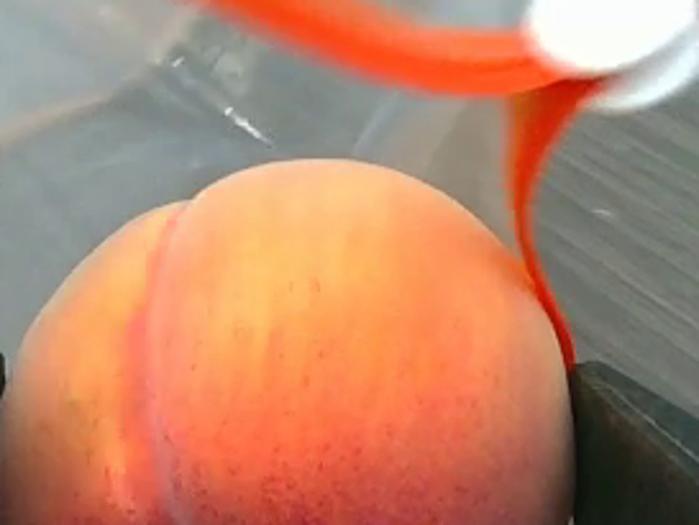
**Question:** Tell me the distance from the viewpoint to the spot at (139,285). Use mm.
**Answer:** Around 120mm.

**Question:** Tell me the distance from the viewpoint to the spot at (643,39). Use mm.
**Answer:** Around 99mm.

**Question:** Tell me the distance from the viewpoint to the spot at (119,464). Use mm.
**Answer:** Around 110mm.

